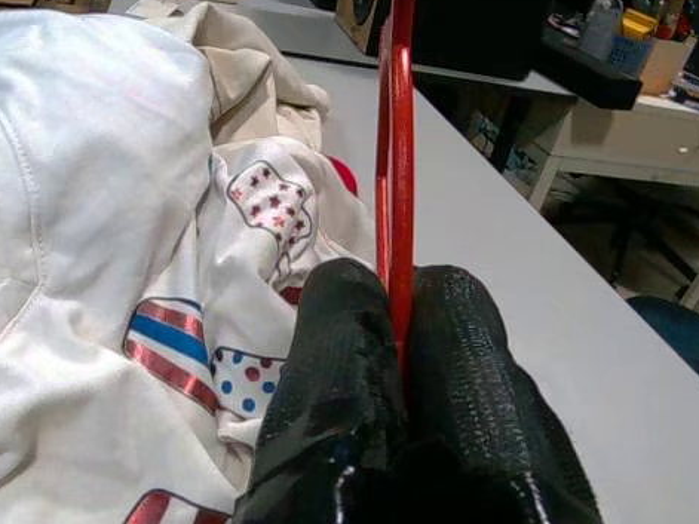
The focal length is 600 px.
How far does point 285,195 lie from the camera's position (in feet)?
0.84

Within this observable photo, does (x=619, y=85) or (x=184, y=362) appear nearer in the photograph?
(x=184, y=362)

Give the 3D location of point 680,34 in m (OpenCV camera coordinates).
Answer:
(0.569, -0.390, 1.035)

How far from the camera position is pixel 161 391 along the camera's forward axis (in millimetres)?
205

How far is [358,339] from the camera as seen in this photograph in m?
0.07

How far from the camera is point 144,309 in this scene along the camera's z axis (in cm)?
22.4

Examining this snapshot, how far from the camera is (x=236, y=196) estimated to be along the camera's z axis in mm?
246

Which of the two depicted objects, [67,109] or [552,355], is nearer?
[67,109]

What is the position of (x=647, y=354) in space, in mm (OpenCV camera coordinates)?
(196, 60, 397)

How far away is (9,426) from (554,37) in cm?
106.3

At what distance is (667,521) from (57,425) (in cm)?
26.1

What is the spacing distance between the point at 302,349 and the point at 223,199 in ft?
0.60

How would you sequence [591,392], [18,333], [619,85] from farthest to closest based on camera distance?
[619,85] > [591,392] > [18,333]

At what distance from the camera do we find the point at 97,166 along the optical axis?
212 millimetres

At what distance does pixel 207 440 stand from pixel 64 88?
0.14 metres

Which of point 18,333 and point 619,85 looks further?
point 619,85

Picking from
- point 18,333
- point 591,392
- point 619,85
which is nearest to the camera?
point 18,333

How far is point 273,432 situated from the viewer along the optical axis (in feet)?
0.20

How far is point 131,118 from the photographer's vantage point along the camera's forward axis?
0.739 ft

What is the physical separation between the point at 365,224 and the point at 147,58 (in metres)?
0.15

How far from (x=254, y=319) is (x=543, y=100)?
84.3 centimetres

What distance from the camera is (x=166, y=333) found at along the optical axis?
0.732ft

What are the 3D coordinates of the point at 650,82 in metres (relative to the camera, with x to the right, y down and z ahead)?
(0.522, -0.312, 1.046)
